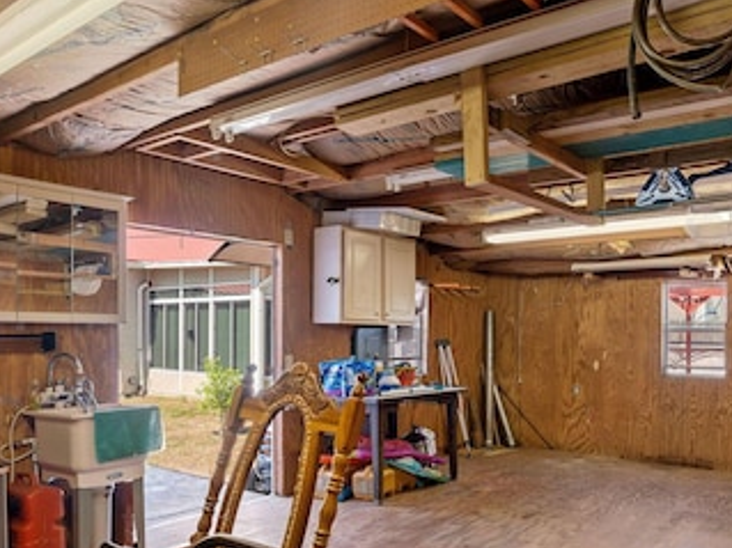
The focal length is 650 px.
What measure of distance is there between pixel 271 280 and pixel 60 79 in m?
2.66

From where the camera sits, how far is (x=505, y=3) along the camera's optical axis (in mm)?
2018

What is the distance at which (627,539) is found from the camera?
3.68m

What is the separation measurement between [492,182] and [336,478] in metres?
1.43

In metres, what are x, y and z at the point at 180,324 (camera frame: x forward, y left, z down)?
(11.17, 2.99, 0.88)

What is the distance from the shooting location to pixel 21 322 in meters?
3.64

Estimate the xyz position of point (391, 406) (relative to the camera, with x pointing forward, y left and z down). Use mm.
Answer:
(5824, -255, 1221)

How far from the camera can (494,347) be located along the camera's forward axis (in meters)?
7.25

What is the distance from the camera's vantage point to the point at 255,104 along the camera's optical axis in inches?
108

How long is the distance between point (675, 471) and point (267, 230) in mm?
4238

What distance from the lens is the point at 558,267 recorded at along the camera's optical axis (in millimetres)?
6593

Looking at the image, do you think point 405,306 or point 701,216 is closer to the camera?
point 701,216

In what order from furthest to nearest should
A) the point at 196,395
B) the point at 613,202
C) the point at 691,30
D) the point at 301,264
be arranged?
the point at 196,395 → the point at 301,264 → the point at 613,202 → the point at 691,30

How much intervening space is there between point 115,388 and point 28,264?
2.84 feet

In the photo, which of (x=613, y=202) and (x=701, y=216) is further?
(x=613, y=202)

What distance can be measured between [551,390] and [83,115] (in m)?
5.37

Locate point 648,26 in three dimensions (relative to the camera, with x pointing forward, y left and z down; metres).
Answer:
(1.76, -0.79, -0.69)

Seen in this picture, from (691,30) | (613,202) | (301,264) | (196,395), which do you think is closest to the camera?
(691,30)

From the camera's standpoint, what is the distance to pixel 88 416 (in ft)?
11.1

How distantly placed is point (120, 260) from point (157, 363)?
8026mm

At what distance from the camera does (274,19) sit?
2.01 m

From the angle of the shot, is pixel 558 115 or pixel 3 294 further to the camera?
pixel 3 294

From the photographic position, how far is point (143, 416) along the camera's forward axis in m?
3.59
